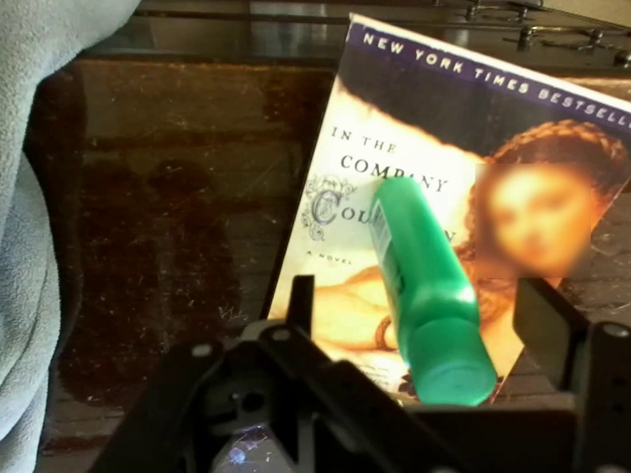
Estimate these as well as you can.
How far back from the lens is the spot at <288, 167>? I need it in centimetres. 22.6
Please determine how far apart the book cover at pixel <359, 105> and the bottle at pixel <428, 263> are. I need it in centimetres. 7.4
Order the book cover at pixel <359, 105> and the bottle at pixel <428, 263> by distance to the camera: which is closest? bottle
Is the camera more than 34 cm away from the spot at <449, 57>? no
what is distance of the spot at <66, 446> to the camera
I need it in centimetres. 32.9
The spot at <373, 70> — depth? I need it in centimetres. 18.1
